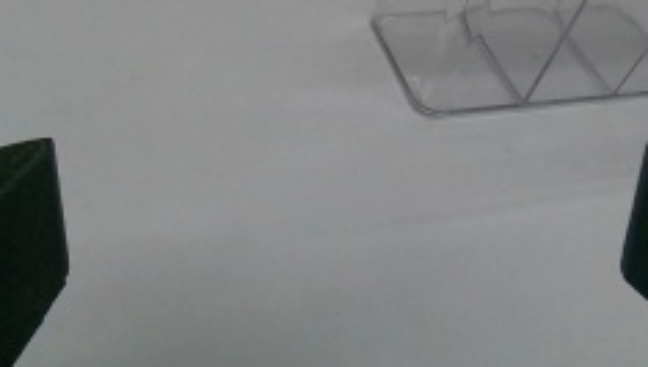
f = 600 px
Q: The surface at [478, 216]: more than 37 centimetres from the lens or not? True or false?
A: false
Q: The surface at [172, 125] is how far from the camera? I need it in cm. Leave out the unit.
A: 19.6
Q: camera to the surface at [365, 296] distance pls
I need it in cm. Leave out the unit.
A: 16.9
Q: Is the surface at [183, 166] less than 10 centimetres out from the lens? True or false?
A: false
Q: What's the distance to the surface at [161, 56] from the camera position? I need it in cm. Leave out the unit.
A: 21.5
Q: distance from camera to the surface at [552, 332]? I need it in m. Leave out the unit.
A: 0.173
